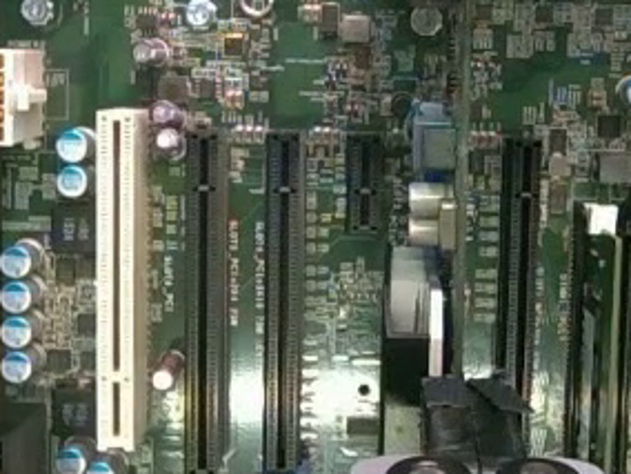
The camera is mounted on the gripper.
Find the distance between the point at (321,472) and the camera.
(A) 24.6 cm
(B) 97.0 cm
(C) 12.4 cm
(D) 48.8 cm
(A) 24.6 cm
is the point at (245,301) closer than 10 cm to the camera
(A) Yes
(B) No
(B) No
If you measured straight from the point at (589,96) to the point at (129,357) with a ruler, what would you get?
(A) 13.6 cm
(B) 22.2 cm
(A) 13.6 cm
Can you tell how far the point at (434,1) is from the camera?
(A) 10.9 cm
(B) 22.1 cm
(B) 22.1 cm
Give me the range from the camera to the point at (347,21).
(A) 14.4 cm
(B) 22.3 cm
(B) 22.3 cm
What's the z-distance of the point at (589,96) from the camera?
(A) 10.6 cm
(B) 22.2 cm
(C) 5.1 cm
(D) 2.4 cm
(B) 22.2 cm
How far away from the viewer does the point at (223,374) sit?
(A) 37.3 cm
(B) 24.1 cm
(B) 24.1 cm
